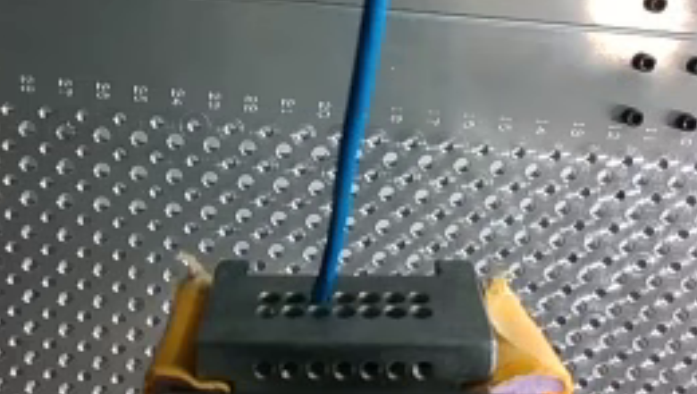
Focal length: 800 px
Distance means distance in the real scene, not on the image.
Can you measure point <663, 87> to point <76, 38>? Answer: They're about 12.4 in apart.
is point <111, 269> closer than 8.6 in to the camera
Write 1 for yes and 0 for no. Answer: 0
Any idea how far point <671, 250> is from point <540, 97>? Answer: Straight line: 4.8 in.
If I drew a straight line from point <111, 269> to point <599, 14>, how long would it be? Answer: My estimate is 12.0 in.
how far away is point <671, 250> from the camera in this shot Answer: 18.5 in from the camera.
